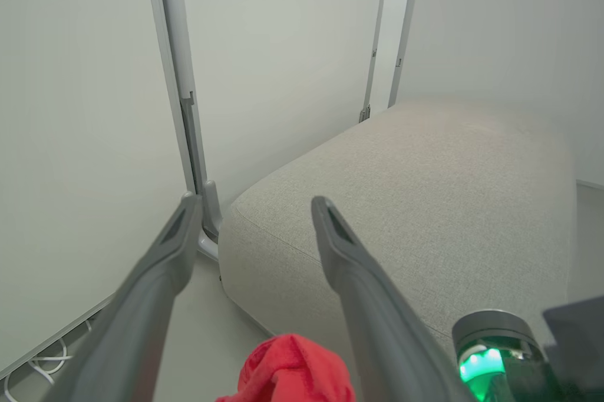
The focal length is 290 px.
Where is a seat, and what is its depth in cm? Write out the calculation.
Pixel: (419, 186)
Edge pixels: (219, 257), (576, 208)
Apparent size = √((576 - 219)² + (257 - 208)²) = 360 px
True size ≈ 69.6 cm
Distance from the camera = focal length × true size / apparent size = 290 × 69.6 / 360 = 56.1 cm
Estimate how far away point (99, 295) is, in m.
0.680
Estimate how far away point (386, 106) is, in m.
1.506
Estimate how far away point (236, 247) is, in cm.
54.5
